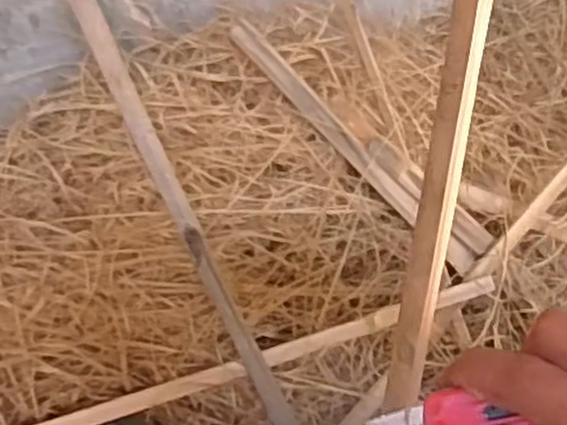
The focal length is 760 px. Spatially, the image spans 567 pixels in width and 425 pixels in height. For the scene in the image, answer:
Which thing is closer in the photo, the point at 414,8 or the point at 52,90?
the point at 52,90

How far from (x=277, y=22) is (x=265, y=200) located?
0.769 feet

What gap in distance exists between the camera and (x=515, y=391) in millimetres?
253

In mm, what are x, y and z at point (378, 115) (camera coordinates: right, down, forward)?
(122, -121, 951)

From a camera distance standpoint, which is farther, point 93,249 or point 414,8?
point 414,8

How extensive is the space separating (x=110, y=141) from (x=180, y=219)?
0.148m

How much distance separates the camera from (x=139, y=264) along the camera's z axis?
35.00 inches

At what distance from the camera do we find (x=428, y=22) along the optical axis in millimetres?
1205

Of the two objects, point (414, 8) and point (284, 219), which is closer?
point (284, 219)

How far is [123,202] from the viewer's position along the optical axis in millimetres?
895

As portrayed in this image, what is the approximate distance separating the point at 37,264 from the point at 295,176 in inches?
11.58

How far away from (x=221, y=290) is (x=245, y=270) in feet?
0.301

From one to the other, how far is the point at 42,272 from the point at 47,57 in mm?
244

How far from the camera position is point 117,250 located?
0.879m

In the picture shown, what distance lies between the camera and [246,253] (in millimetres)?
907

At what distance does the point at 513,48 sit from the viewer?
1.122 meters

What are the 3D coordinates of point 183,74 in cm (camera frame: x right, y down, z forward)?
(-10.9, -15.9, 93.1)

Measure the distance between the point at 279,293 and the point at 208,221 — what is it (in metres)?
0.116

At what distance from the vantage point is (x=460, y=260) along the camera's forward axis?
0.886 meters

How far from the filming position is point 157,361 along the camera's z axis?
894 mm

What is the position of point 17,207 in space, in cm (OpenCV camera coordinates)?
(-29.1, -0.3, 93.2)
